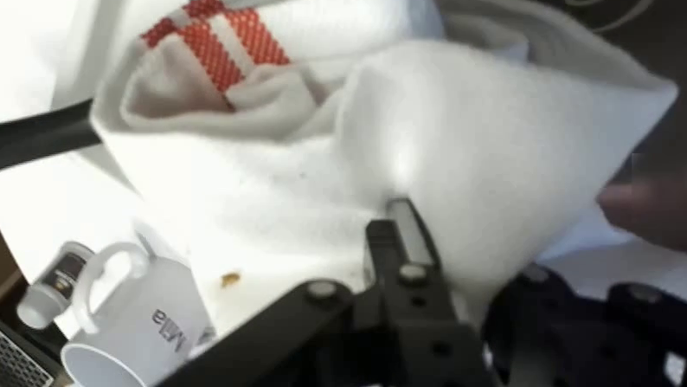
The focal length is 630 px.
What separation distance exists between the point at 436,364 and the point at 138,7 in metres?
0.333

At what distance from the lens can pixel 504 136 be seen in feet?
0.443

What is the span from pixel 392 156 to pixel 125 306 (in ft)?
1.242

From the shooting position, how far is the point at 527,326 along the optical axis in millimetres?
118

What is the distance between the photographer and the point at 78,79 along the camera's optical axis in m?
0.395

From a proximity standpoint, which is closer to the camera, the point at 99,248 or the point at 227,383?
the point at 227,383

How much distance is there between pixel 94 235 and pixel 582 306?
0.483 meters

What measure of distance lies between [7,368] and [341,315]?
1.675m

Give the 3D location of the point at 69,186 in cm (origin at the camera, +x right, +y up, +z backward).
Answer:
(-22.1, 0.6, -50.3)

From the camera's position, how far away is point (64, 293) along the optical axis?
0.508 meters

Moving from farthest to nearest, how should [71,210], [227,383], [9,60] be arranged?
1. [71,210]
2. [9,60]
3. [227,383]

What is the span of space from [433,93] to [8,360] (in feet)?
5.359

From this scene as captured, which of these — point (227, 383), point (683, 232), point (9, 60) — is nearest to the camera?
point (227, 383)

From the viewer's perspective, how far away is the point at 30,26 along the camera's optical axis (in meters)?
0.407

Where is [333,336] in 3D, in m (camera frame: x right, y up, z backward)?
(-0.002, -0.025, -0.111)

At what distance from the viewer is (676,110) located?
11.62 inches

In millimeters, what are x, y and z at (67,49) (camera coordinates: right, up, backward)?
(-170, 88, -381)

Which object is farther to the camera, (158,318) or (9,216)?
(9,216)

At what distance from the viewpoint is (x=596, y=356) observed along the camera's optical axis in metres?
0.100

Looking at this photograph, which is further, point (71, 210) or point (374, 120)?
point (71, 210)

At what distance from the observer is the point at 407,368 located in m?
0.095

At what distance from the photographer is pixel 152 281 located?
490mm

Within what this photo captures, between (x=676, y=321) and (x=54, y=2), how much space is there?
0.388 m
